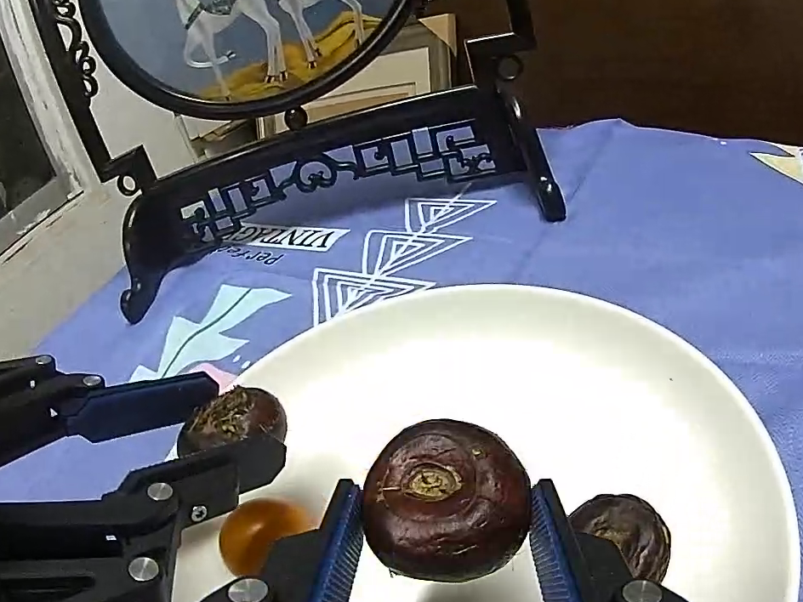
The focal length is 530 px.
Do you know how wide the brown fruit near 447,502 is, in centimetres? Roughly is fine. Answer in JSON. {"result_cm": 4}
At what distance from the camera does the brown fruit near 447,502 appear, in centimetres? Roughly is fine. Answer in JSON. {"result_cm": 11}
